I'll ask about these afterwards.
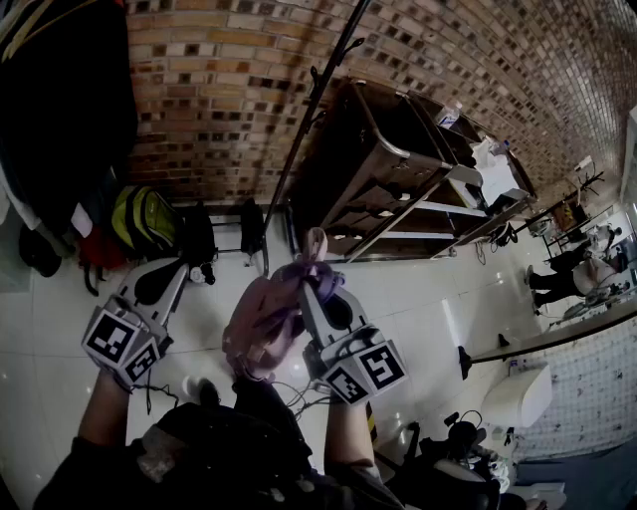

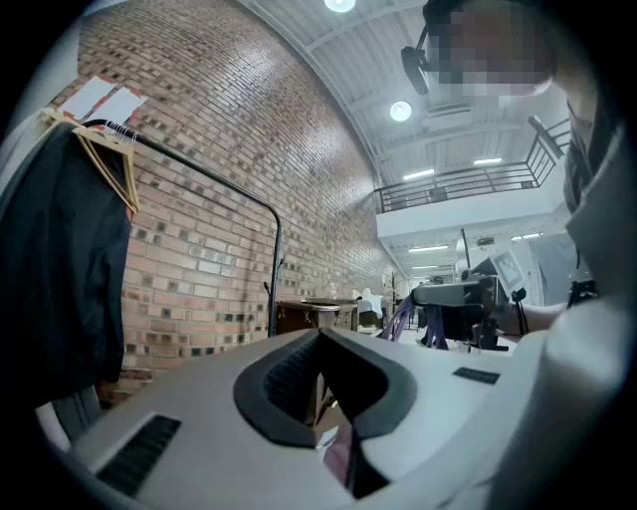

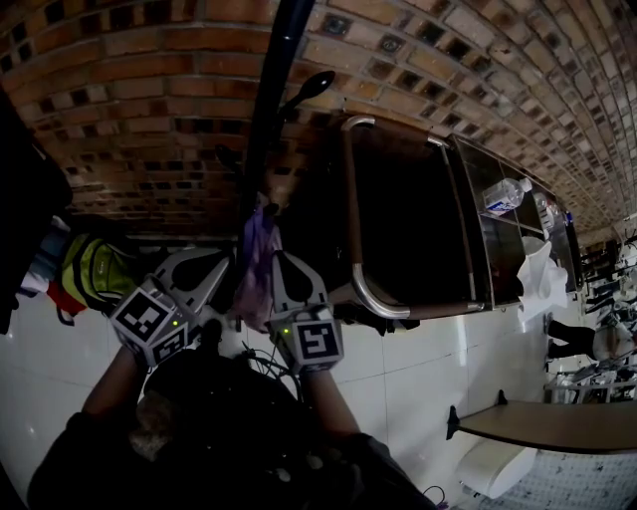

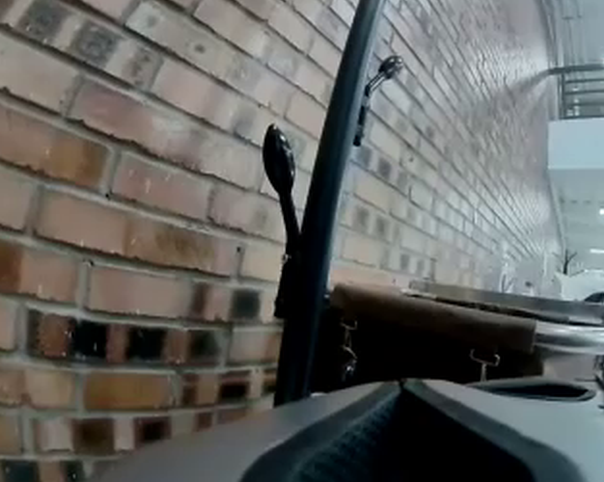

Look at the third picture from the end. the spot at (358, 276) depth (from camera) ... 7.6ft
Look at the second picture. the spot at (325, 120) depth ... 6.6ft
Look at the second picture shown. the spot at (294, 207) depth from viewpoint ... 4.1ft
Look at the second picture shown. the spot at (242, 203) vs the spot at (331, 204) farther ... The spot at (331, 204)
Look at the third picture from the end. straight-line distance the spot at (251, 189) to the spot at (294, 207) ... 1.4ft
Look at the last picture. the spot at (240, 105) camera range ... 1.3ft
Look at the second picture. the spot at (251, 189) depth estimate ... 3.0ft
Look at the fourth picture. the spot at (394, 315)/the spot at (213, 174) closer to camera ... The spot at (394, 315)
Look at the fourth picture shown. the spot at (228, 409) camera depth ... 1.4ft
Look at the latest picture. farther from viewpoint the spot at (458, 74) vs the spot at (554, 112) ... The spot at (554, 112)
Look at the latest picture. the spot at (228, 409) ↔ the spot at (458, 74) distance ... 3.6ft
